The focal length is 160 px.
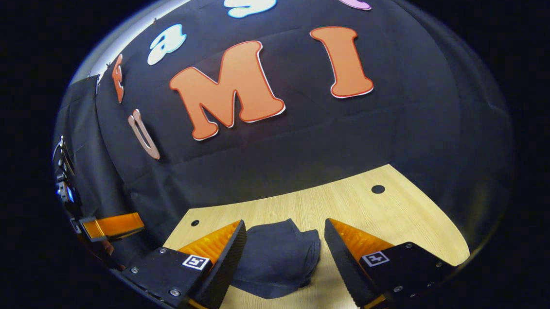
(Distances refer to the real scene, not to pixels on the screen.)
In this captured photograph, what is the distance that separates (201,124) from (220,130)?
0.246 feet

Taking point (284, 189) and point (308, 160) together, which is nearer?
point (308, 160)

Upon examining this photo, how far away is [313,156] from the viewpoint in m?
0.547

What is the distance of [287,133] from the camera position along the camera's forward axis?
501 millimetres

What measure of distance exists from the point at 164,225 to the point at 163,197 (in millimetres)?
235

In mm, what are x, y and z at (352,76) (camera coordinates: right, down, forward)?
(243, -283, 389)

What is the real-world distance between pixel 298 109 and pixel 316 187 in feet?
1.233

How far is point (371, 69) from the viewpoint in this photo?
36.9 centimetres

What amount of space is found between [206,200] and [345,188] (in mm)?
663

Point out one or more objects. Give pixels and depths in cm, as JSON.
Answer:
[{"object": "dark blue-grey denim jeans", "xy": [275, 265], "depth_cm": 30.6}, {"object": "pale wooden table", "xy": [406, 211], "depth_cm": 31.6}]

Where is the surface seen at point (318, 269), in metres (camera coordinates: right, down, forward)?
(0.103, 0.318, 0.266)

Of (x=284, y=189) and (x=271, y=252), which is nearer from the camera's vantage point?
(x=271, y=252)

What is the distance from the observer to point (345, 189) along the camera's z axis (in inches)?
21.58

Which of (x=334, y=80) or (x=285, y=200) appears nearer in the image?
(x=334, y=80)

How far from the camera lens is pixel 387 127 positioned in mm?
473

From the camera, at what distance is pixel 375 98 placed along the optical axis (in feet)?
1.381

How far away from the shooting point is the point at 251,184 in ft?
2.060

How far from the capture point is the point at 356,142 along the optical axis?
51.2 cm
